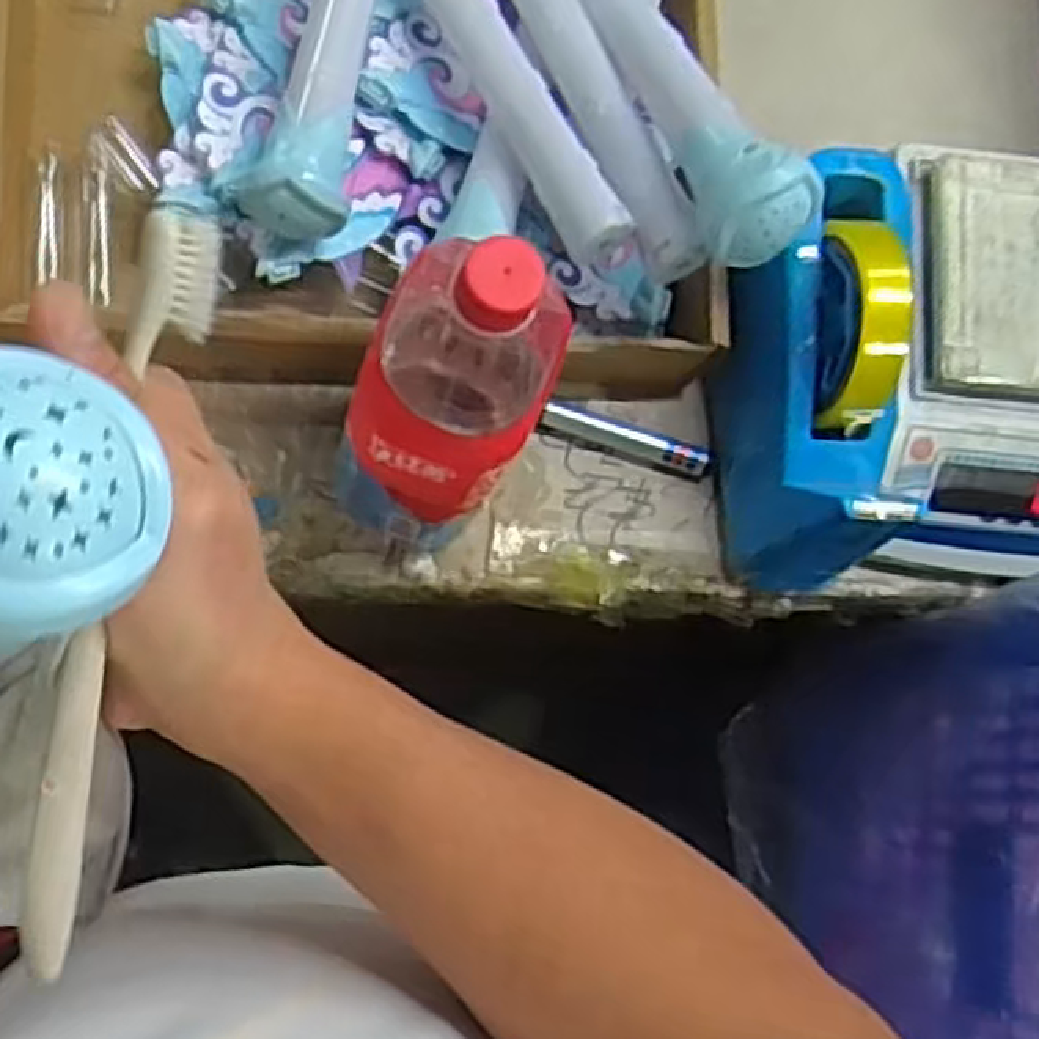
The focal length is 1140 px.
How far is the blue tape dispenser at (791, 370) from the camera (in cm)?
58.1
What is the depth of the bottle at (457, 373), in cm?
50.8
